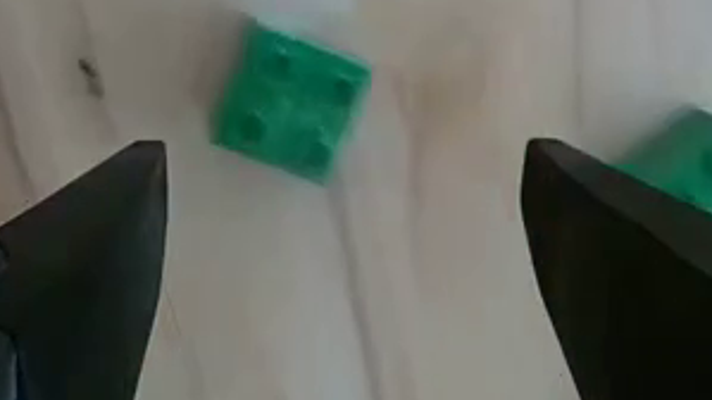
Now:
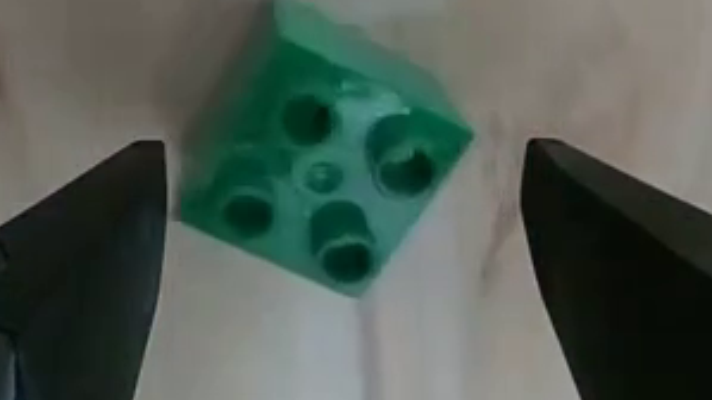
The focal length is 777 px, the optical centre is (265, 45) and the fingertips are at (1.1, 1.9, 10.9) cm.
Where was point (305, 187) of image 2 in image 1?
[278, 106]
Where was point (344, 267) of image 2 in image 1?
[312, 159]
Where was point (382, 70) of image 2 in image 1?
[320, 45]
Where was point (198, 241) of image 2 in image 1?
[220, 153]
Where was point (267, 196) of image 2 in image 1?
[261, 117]
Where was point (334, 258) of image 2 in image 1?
[305, 153]
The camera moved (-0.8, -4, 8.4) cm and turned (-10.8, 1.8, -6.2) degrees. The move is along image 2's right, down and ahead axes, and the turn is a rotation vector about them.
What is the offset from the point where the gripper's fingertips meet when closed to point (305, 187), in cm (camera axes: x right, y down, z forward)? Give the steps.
Same point in image 1: (278, 106)
Lens distortion: small
With the camera's turn undone = (278, 106) rotated by (10.8, -1.8, 6.2) degrees = (255, -41)
Disparity in y = -41 − 187 = -228 px
Pixels from centre = -41 − 45 = -86 px
Depth = (focal length × move down − pixels from centre × move ahead) / disparity = (777 × (-4) − (-86) × 8.4) / (-228) = (-3108 − (-722.4)) / (-228) = -2385.6 / (-228) = 10.5 cm
Right of the camera = (x − centre x) × depth / focal length = (305 − 265) × 10.5 / 777 = 0.5 cm
Down from the camera = (y − centre y) × depth / focal length = (187 − 45) × 10.5 / 777 = 1.9 cm
Offset = (right, down, depth) − fingertips = (0.5, 1.9, 10.5) − (1.1, 1.9, 10.9) = (-0.6, 0.0, -0.4) cm
Between the fingers? yes
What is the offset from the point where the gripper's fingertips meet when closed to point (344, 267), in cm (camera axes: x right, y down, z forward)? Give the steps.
Same point in image 1: (312, 159)
Lens distortion: small
With the camera's turn undone = (312, 159) rotated by (10.8, -1.8, 6.2) degrees = (283, 15)
Disparity in y = 15 − 267 = -252 px
Pixels from centre = 15 − 45 = -30 px
Depth = (focal length × move down − pixels from centre × move ahead) / disparity = (777 × (-4) − (-30) × 8.4) / (-252) = (-3108 − (-252)) / (-252) = -2856 / (-252) = 11.3 cm
Right of the camera = (x − centre x) × depth / focal length = (344 − 265) × 11.3 / 777 = 1.1 cm
Down from the camera = (y − centre y) × depth / focal length = (267 − 45) × 11.3 / 777 = 3.2 cm
Offset = (right, down, depth) − fingertips = (1.1, 3.2, 11.3) − (1.1, 1.9, 10.9) = (0.0, 1.3, 0.4) cm
Between the fingers? maybe
